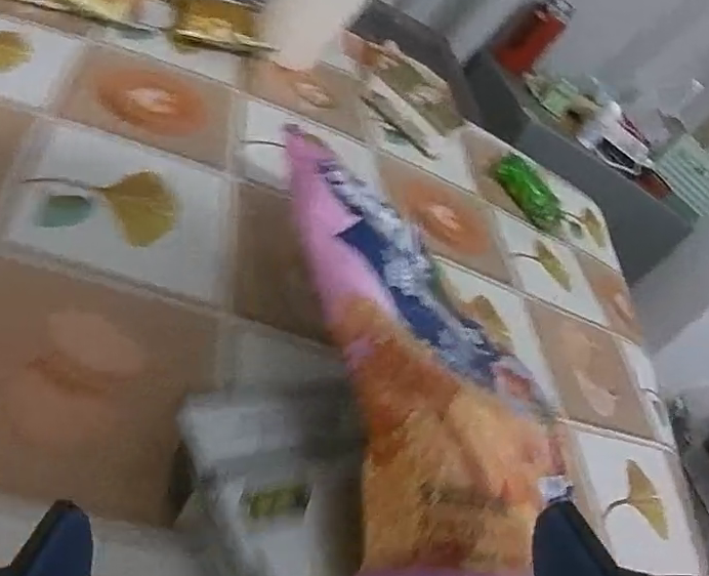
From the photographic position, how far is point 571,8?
1.14 m

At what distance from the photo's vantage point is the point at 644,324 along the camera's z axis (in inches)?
57.88

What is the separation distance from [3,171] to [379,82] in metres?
0.30

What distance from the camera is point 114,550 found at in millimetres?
167

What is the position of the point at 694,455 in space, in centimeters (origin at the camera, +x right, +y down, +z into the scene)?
(84.8, 38.9, 136.0)

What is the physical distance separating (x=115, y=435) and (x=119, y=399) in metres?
0.01

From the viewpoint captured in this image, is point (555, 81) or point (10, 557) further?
point (555, 81)

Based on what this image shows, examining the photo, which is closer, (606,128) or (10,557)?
(10,557)

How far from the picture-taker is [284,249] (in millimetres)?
307

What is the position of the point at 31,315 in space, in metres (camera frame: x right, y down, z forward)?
(-0.115, 0.008, 0.205)

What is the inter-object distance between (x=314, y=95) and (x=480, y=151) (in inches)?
6.86

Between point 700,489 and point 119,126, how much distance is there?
1.53 m

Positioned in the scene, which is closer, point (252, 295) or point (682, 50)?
point (252, 295)

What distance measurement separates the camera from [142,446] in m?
0.20

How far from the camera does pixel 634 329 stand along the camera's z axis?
0.49 meters

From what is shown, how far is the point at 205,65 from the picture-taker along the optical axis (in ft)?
1.29

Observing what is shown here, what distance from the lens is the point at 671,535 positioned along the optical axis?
0.33 m
